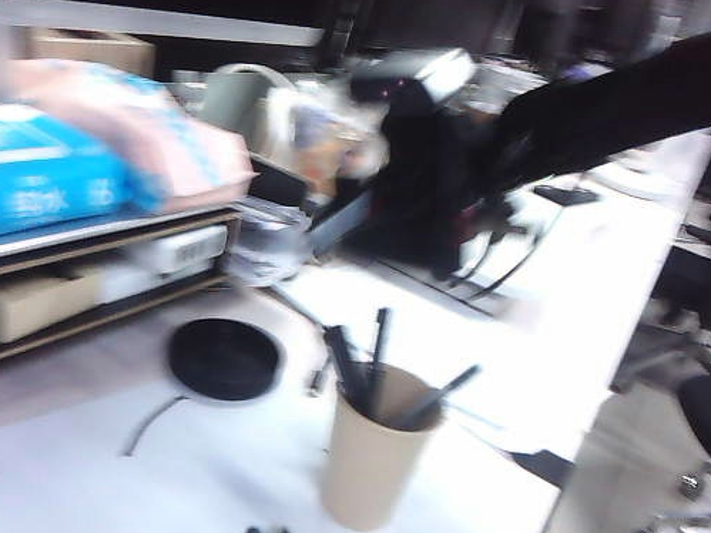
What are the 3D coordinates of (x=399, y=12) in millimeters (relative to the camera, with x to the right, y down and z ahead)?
(60, -349, 908)

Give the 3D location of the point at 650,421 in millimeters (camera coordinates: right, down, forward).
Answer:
(959, 505, 2131)

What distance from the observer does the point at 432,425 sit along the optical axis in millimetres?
411

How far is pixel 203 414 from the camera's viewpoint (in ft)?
1.60

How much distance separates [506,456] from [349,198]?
280 millimetres

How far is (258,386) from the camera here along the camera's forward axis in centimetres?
52.3

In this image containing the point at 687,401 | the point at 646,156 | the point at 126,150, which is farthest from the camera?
the point at 646,156

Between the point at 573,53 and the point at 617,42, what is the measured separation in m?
0.20

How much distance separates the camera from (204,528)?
1.289ft

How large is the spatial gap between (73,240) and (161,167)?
0.285 feet

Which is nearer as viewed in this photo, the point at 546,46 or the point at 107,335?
the point at 107,335

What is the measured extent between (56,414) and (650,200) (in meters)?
1.51

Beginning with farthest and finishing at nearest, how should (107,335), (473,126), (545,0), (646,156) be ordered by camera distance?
(545,0) > (646,156) > (107,335) > (473,126)

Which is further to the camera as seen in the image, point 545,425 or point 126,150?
point 545,425

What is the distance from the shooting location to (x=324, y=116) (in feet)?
2.75

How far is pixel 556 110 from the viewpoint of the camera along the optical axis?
0.42 m

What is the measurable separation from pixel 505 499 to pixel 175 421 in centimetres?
25.6

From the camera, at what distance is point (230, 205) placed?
577 mm

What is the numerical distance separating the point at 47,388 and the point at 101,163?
17.0 cm

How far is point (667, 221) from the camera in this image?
4.877 ft

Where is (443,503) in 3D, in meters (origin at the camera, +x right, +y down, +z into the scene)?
(0.064, 0.173, 0.469)

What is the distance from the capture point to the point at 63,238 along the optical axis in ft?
1.43

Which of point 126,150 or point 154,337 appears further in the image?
point 154,337
